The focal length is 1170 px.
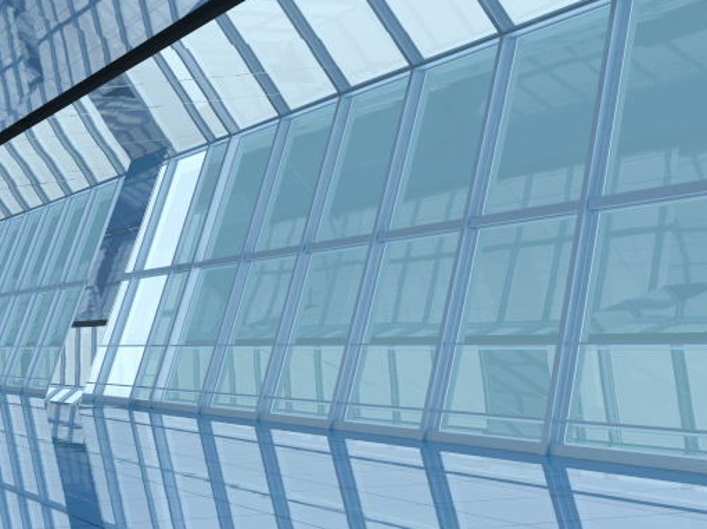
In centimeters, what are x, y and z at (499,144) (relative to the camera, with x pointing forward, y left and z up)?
(4473, -549, 445)

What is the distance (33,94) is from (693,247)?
38.9m

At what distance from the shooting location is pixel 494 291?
42.9 meters

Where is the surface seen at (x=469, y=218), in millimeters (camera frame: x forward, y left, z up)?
(13522, -1291, 534)

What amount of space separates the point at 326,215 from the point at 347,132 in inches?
140

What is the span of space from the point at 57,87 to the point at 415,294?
29.0 meters

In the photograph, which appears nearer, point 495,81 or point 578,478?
point 578,478

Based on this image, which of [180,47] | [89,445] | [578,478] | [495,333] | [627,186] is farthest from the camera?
[627,186]

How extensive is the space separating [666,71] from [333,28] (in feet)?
132

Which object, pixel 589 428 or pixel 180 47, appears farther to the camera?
pixel 589 428

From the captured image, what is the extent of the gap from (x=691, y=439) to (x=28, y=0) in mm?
40888

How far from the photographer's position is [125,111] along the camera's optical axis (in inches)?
596

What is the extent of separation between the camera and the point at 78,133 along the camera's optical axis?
16658 mm

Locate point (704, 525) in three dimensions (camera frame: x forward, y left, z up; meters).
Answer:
(6.84, -1.84, -1.30)

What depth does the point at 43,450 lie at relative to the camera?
1135cm

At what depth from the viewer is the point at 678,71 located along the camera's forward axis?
49376 mm

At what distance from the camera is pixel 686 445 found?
47.0m

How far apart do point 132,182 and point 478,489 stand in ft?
47.9

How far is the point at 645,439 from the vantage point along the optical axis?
46.0m

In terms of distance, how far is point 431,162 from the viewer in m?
43.1

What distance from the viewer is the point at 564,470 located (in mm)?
9874

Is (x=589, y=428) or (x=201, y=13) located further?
(x=589, y=428)

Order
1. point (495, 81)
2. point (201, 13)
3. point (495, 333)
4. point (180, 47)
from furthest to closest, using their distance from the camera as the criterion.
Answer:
point (495, 333), point (495, 81), point (180, 47), point (201, 13)
